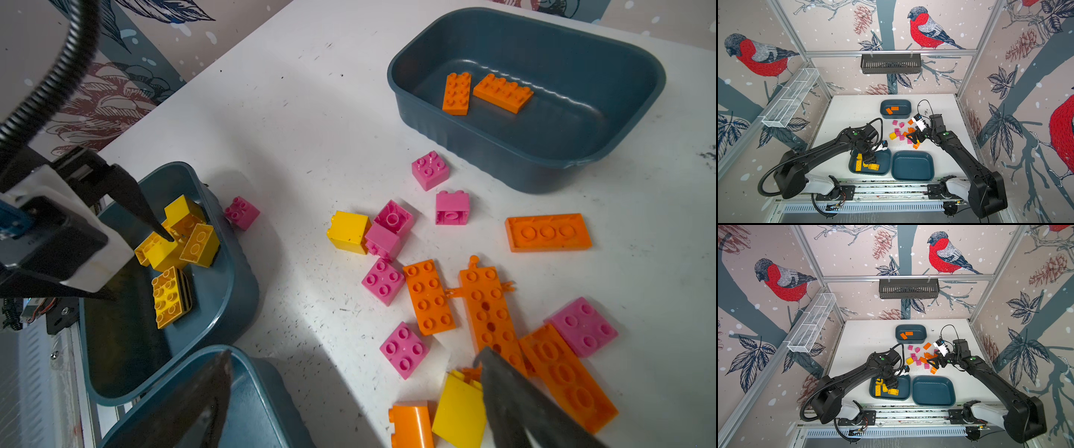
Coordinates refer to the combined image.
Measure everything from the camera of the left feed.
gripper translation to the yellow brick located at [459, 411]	8 centimetres right / 11 centimetres down / 4 centimetres forward.
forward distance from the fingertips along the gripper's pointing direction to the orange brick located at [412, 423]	4 centimetres.
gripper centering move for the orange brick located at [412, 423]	4 centimetres right / 13 centimetres down.
